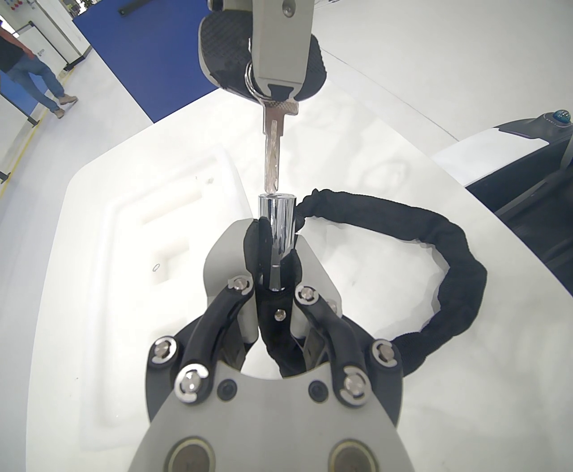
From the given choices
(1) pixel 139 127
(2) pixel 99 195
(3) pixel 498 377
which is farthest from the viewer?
(1) pixel 139 127

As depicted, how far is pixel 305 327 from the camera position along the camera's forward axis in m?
0.084

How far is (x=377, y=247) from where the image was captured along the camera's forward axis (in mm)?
212

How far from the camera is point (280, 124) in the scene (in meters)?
0.100

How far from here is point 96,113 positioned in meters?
2.425

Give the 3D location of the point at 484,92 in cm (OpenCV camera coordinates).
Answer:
(111.8, -78.2, 102.9)

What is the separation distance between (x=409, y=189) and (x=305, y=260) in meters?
0.193

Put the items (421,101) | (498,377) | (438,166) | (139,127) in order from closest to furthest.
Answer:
1. (498,377)
2. (438,166)
3. (421,101)
4. (139,127)

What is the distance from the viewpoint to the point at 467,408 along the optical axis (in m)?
0.139

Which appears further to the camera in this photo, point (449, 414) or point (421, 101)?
point (421, 101)

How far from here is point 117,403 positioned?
18.3cm

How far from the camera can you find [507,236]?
0.181 metres

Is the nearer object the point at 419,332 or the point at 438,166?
the point at 419,332

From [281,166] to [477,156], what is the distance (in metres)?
0.544

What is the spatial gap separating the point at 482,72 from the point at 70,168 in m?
3.363

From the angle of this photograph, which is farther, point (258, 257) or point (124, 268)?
point (124, 268)

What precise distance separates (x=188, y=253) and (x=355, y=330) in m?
0.210

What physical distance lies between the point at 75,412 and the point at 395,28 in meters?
2.546

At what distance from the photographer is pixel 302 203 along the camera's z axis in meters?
0.246

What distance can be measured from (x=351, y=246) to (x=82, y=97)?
456.5cm

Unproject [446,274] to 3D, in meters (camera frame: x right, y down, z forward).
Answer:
(0.152, 0.030, 0.183)

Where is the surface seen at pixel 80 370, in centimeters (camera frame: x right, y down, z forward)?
(-24.0, 16.2, 24.6)

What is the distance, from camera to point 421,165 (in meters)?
0.241
